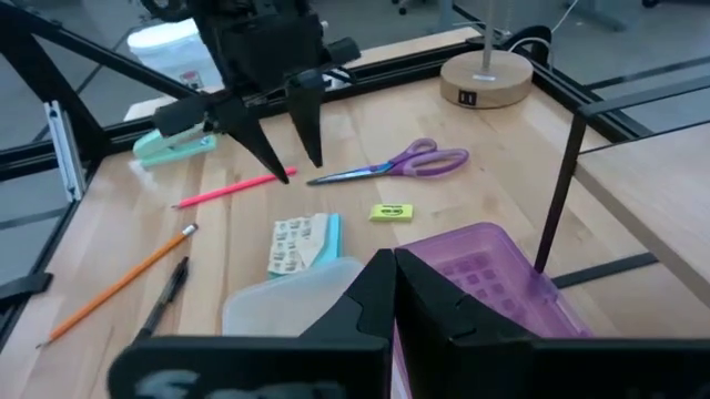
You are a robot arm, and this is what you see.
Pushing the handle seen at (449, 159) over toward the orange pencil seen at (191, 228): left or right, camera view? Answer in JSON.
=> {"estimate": "left"}
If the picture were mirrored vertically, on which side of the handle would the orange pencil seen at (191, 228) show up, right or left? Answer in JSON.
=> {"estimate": "left"}
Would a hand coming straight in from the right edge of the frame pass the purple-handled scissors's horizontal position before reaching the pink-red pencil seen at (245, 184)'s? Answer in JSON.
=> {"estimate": "yes"}
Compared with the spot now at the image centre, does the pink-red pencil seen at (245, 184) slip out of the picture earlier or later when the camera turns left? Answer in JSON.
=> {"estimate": "later"}
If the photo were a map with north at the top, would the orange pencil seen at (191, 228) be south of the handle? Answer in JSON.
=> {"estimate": "yes"}
